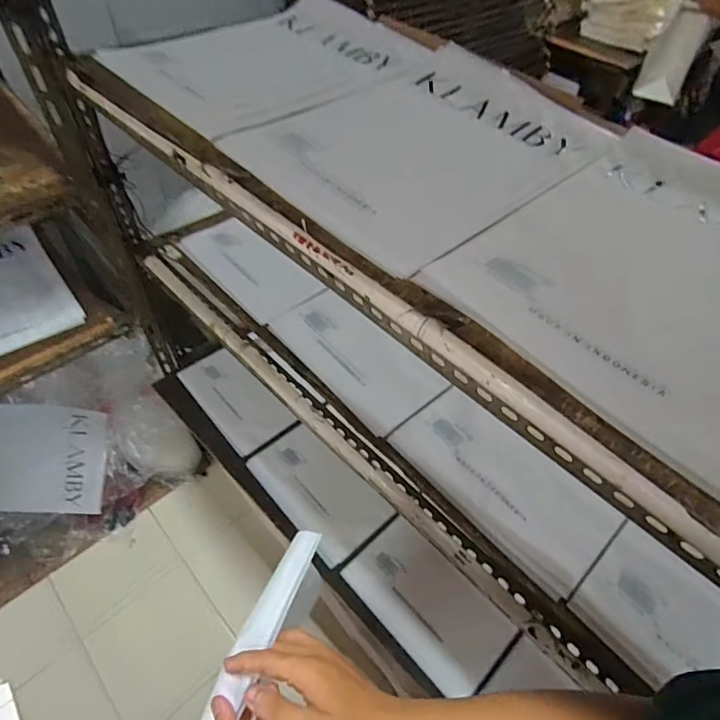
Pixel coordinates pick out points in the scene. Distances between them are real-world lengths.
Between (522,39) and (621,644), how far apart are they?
204.5 cm

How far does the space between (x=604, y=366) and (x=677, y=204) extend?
0.276 meters

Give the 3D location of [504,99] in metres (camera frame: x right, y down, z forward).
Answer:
(0.195, -0.351, 0.655)

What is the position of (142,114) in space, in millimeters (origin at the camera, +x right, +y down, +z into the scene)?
(-259, -292, 579)

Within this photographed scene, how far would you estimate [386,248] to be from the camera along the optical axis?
1.512 feet

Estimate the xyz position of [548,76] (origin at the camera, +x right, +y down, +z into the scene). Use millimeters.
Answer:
(764, -1147, 1965)

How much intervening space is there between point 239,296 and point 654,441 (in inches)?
28.70

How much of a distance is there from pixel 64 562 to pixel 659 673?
1.458m

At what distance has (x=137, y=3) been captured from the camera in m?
1.218

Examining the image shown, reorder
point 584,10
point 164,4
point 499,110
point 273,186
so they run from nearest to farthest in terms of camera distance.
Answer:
point 273,186 → point 499,110 → point 164,4 → point 584,10

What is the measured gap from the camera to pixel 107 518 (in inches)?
55.18

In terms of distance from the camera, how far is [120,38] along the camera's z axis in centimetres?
123.6

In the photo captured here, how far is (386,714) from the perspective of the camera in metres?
0.383

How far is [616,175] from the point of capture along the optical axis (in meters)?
0.575

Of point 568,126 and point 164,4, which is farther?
point 164,4

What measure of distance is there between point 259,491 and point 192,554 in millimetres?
498

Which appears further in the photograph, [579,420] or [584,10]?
[584,10]

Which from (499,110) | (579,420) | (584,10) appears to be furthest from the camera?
(584,10)

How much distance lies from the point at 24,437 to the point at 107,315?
1.765 ft

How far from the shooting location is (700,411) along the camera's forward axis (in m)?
0.359

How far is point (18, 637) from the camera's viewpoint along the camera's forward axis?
1214 millimetres

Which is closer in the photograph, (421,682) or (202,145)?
(202,145)

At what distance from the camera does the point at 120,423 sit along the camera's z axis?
4.531ft
